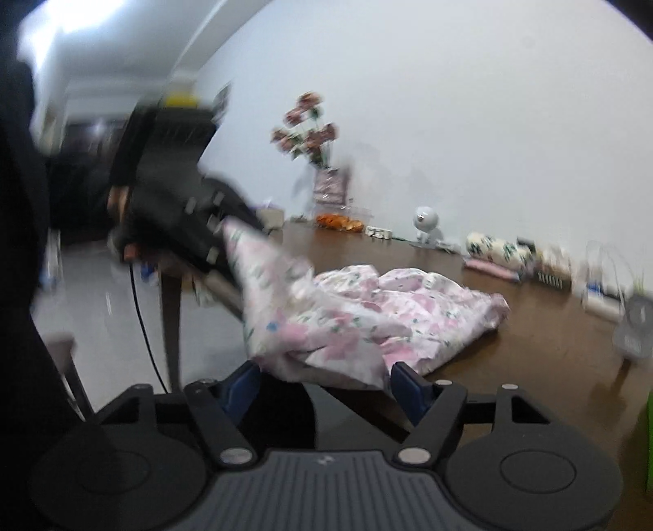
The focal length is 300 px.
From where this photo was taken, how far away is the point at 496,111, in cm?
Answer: 72cm
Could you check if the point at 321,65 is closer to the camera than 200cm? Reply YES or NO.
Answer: YES
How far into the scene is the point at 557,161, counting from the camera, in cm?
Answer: 61cm
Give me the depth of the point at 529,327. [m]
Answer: 0.35m
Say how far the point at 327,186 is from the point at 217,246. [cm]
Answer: 109cm
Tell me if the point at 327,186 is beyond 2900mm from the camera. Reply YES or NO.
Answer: NO
